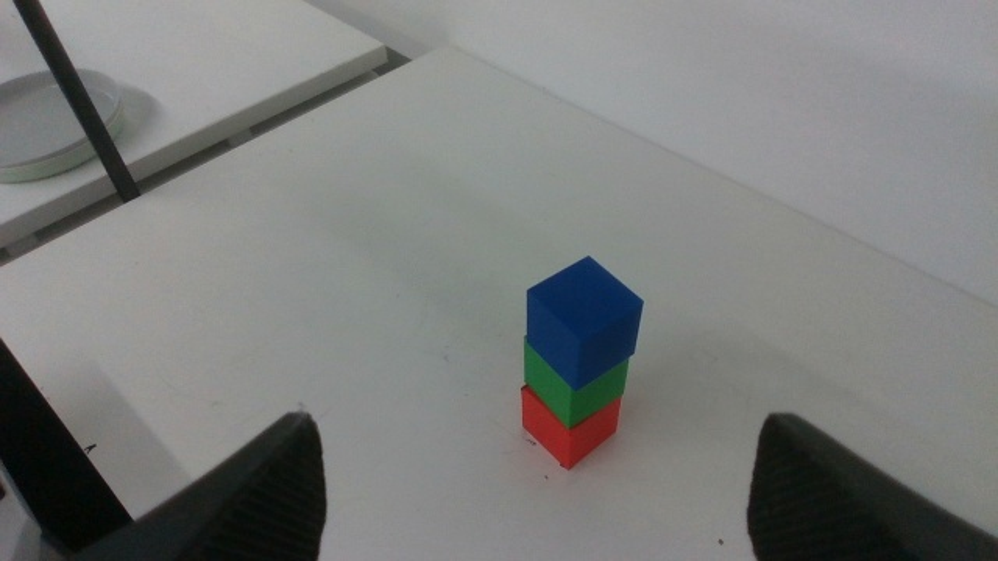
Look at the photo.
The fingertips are 35 cm off the tabletop.
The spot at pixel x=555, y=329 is 13 cm above the tabletop.
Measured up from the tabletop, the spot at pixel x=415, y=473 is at 0 cm.
